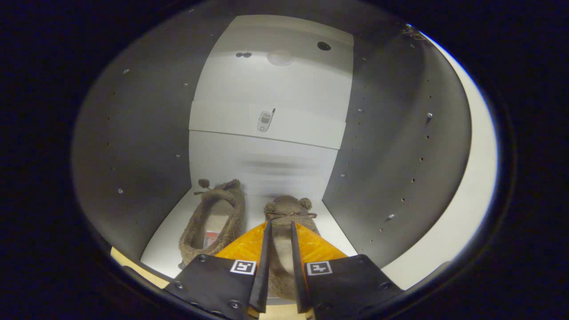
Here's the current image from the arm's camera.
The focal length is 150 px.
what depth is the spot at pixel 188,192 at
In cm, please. 27.0
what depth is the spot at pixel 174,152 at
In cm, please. 20.3
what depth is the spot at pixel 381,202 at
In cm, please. 17.1
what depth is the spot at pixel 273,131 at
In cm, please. 28.1
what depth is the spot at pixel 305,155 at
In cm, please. 31.1
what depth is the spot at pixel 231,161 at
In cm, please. 29.0
